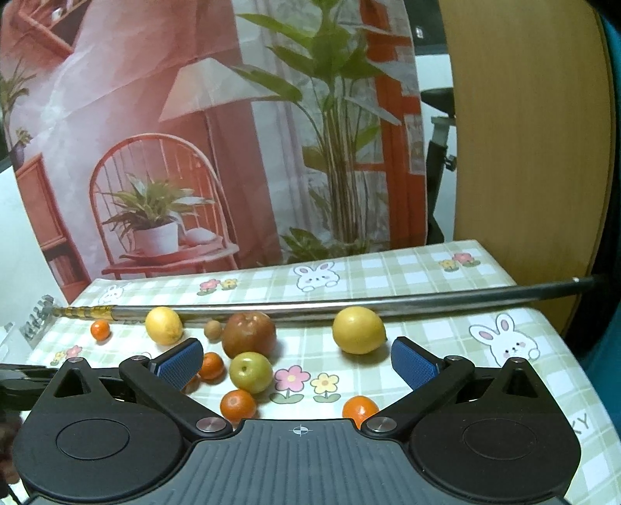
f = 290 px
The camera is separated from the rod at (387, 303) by 14.2 inches.
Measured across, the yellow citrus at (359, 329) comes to 2.3 inches.
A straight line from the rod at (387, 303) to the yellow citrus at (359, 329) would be 3.0 inches long.
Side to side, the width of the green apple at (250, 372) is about 1.9 inches.
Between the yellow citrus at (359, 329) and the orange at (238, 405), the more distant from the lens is the yellow citrus.
